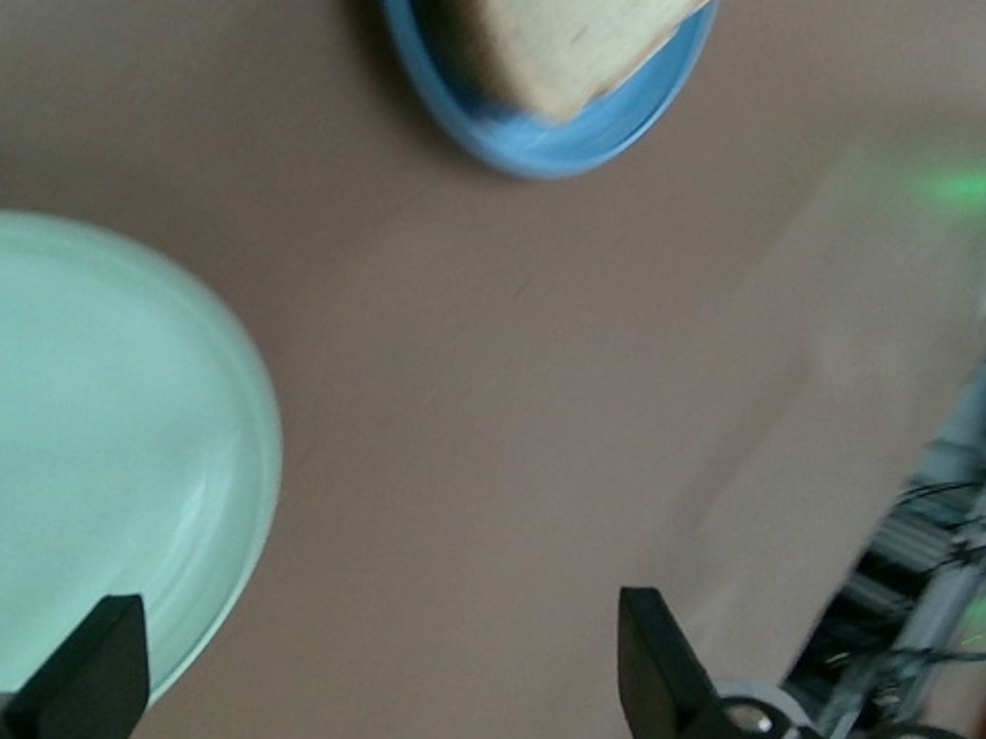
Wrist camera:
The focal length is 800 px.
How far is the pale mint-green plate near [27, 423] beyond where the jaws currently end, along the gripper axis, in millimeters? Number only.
96
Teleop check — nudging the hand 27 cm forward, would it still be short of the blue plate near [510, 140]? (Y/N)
N
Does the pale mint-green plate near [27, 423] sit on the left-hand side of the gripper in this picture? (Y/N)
Y
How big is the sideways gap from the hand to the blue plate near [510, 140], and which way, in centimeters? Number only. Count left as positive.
-4.1
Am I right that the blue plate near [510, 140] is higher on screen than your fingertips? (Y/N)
Y
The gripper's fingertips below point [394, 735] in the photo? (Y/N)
N
